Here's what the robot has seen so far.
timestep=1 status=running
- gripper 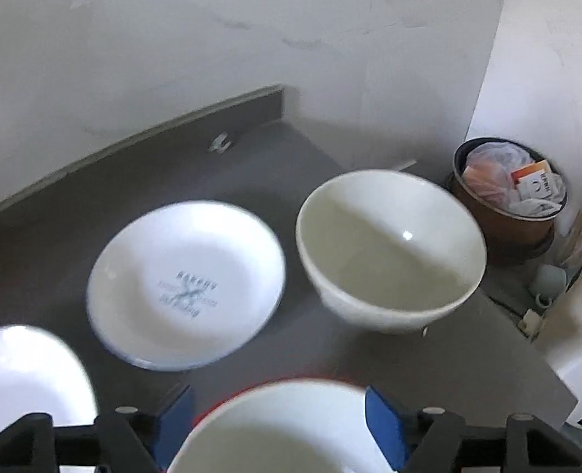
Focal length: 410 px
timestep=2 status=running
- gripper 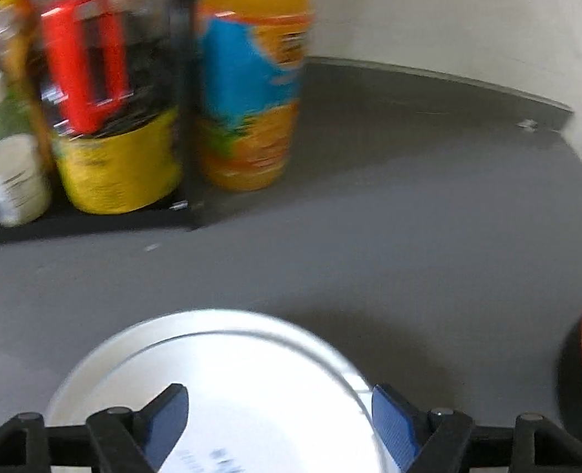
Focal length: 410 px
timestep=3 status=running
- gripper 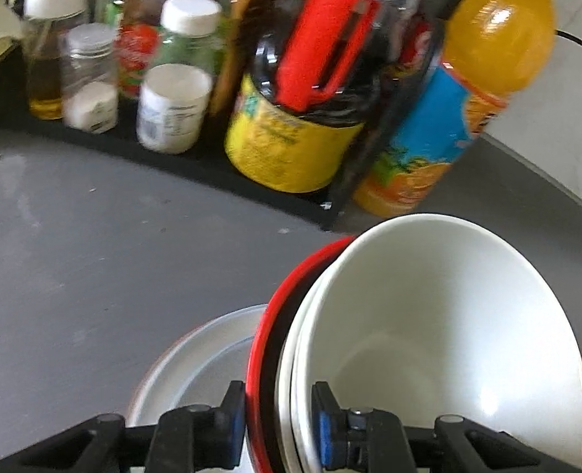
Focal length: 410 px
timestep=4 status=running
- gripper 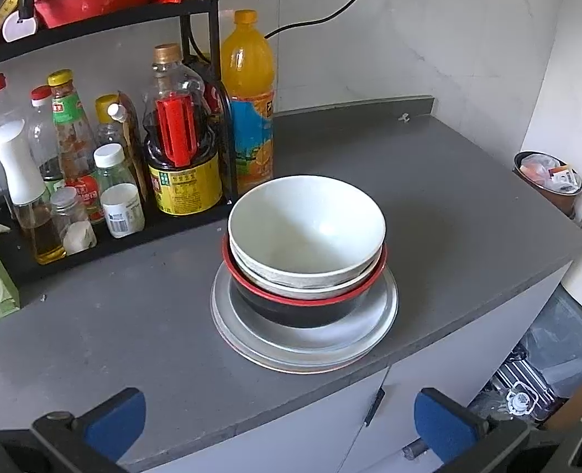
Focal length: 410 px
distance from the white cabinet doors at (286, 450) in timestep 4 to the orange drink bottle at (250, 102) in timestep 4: 0.48 metres.
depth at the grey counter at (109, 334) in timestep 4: 0.44 metres.
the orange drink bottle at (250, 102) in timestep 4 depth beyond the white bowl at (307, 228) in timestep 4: 0.08 metres.
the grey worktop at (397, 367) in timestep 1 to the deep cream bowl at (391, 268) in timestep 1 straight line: 0.10 metres.
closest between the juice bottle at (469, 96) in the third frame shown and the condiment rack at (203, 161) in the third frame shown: The juice bottle.
